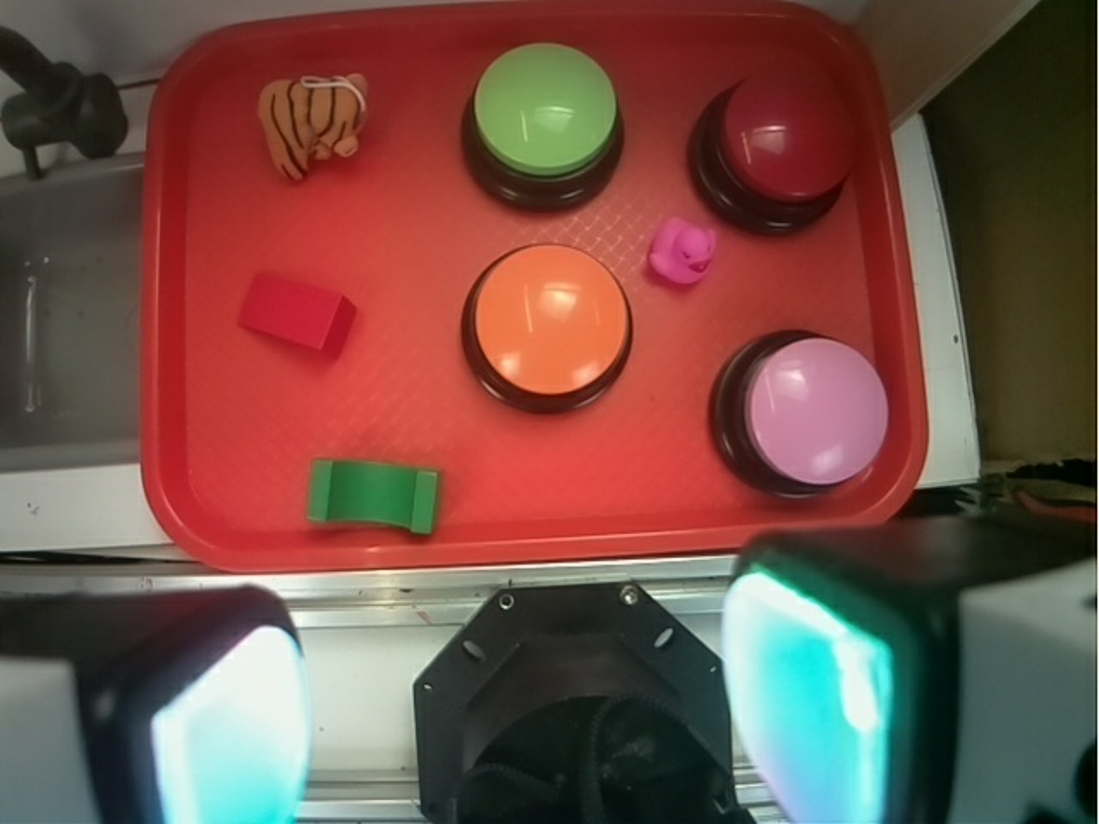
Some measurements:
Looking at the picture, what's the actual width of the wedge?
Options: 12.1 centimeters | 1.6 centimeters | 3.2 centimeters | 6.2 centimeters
3.2 centimeters
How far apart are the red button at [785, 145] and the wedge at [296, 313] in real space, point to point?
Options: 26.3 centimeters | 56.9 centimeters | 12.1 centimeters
26.3 centimeters
